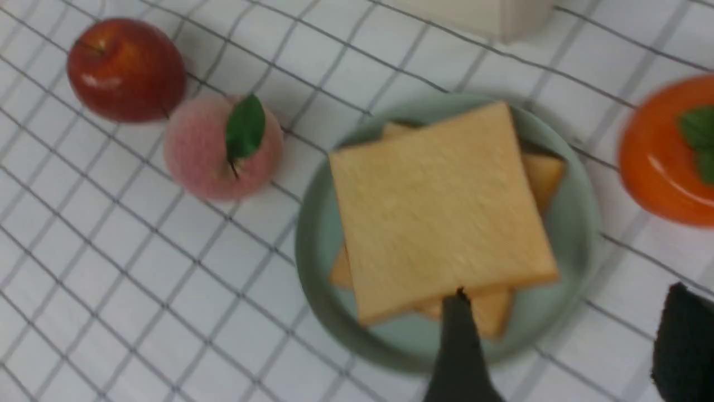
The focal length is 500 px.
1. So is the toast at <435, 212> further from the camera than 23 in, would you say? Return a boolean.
false
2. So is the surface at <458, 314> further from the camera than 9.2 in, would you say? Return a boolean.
false
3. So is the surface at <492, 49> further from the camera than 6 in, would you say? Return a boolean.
true
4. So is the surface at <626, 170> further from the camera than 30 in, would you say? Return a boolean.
false
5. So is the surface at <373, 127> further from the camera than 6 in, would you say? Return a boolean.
true
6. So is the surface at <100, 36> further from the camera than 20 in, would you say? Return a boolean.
false
